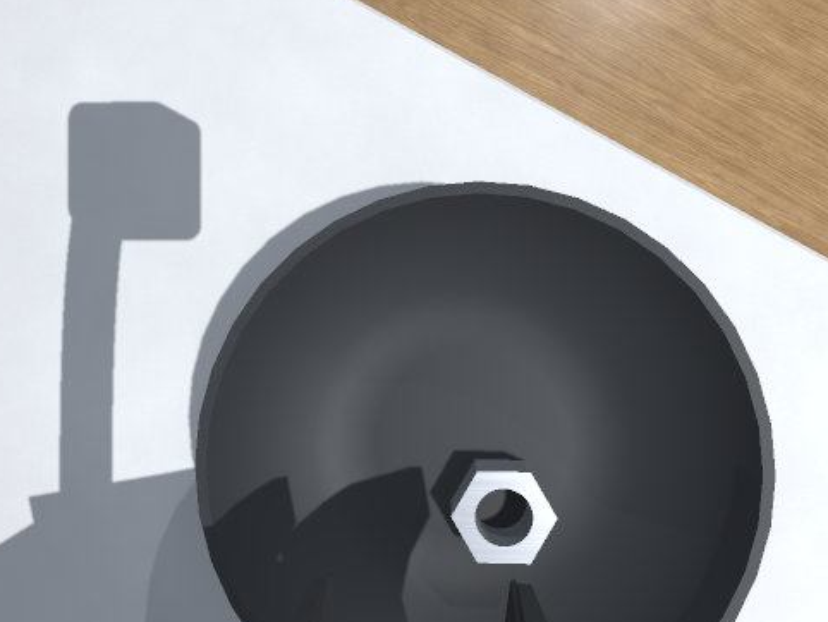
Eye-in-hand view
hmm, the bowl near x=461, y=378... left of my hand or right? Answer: Right.
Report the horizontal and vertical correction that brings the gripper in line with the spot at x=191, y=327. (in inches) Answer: 2.9 in left, 1.0 in up.
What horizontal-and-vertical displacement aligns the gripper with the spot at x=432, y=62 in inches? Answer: 0.1 in right, 4.0 in up.
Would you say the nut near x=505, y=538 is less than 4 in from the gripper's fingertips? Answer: Yes.
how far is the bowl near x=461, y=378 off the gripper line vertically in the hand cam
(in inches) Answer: 0.6 in up.
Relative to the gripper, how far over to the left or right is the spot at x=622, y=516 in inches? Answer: 2.3 in right.
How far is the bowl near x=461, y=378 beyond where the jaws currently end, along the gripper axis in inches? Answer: 2.5 in.
